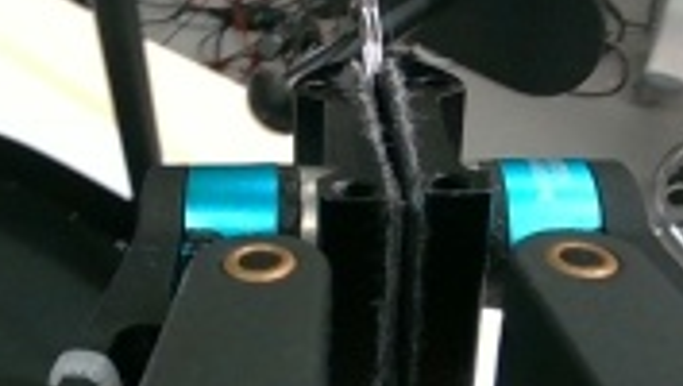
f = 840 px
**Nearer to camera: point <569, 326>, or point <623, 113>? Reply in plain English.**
Of point <623, 113> and point <569, 326>, the one nearer the lens is point <569, 326>.

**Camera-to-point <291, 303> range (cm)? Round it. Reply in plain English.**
Relative to the camera, point <291, 303> sits at a depth of 7cm.

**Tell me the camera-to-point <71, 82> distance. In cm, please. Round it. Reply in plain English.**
The distance from the camera to point <71, 82> is 39cm.

